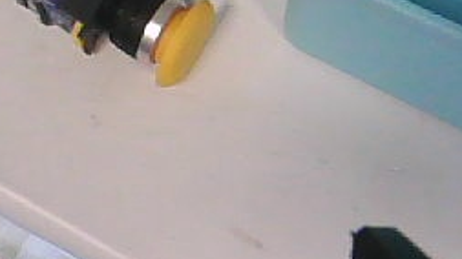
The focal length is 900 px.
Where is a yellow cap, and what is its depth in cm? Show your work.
Position in the image: (189, 28)
Edge pixels: (160, 85), (202, 0)
Span in the image = sqrt((202 - 160)^2 + (85 - 0)^2) = 95 px
True span ≈ 3.6 cm
Distance from the camera = focal length * true span / span in the image = 900 * 3.6 / 95 = 34.1 cm
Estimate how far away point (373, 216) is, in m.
0.35
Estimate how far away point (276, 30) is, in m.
0.37
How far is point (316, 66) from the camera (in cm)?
36.7
